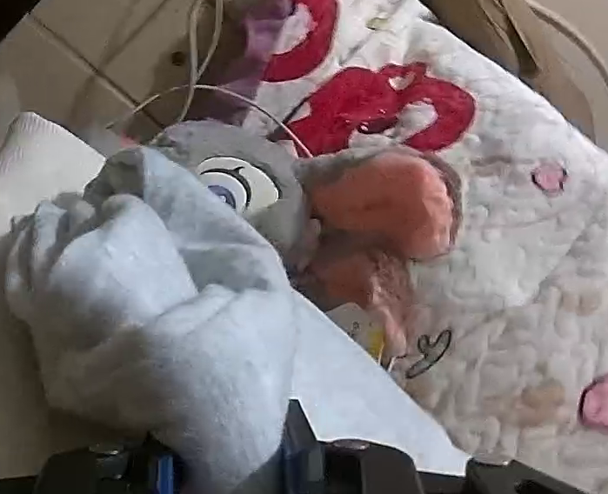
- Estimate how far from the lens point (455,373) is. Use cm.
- Approx. 54.0 cm.
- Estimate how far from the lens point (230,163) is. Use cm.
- Approx. 60.2 cm.
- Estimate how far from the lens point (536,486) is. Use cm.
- Approx. 8.6 cm.
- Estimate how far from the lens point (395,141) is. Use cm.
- Approx. 74.3 cm.
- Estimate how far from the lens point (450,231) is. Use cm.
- Approx. 54.1 cm.
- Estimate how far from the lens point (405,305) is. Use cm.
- Approx. 54.8 cm.
